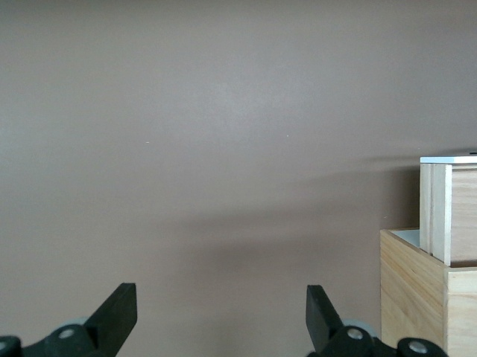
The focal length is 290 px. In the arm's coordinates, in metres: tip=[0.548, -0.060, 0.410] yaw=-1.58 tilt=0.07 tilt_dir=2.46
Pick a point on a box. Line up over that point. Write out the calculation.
Box: pixel (428, 295)
Going straight down, the gripper lands at: (244, 183)
Error right in the picture ~ 0.274 m
Error up in the picture ~ -0.148 m
Picture right, in the arm's axes = (cos(yaw), sin(yaw)) = (cos(-1.58), sin(-1.58)) = (-0.009, -1.000)
Picture up, in the arm's axes = (-sin(yaw), cos(yaw)) = (1.000, -0.009)
Move = error right * picture right + error up * picture up = 0.274 * (-0.009, -1.000) + (-0.148) * (1.000, -0.009) = (-0.150, -0.273) m
New position = tip + move = (0.548, -0.060) + (-0.150, -0.273) = (0.398, -0.333) m
Distance to move = sqrt((-0.150)**2 + (-0.273)**2) = 0.311 m
Lined up to begin with (within 0.02 m)? 0.311 >= 0.02, so no
